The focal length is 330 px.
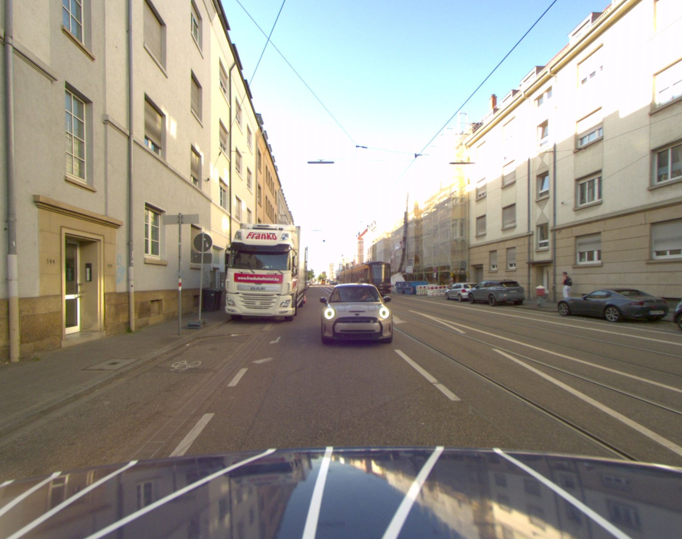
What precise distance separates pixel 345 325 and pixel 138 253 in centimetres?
674

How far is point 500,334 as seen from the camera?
9.86 metres

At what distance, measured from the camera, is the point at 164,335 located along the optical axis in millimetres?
9095

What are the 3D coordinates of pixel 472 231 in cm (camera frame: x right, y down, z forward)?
(1231, -354, 3123)

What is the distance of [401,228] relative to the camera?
163 ft

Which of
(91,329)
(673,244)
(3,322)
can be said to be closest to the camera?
(3,322)

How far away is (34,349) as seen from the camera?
5805 mm

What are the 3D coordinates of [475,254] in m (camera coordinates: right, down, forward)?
(12.36, -1.37, 30.77)

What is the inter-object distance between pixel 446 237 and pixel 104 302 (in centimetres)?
2985

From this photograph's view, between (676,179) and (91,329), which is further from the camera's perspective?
(676,179)

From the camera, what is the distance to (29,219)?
587 cm

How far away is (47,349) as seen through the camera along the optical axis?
20.0ft

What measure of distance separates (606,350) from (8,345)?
39.2 ft

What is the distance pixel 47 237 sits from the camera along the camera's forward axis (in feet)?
20.4

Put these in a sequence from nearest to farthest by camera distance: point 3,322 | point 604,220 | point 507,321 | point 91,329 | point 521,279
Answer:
point 3,322
point 91,329
point 507,321
point 604,220
point 521,279

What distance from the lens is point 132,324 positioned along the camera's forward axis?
29.0ft

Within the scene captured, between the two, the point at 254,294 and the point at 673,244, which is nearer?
the point at 254,294

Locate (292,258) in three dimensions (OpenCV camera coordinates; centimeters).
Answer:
(-189, -42, 1258)

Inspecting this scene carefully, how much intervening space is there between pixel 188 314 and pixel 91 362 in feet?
23.5

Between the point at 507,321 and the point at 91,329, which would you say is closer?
the point at 91,329

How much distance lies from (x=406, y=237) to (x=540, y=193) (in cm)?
2351

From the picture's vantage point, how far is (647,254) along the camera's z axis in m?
15.0

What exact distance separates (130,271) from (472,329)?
10661 millimetres
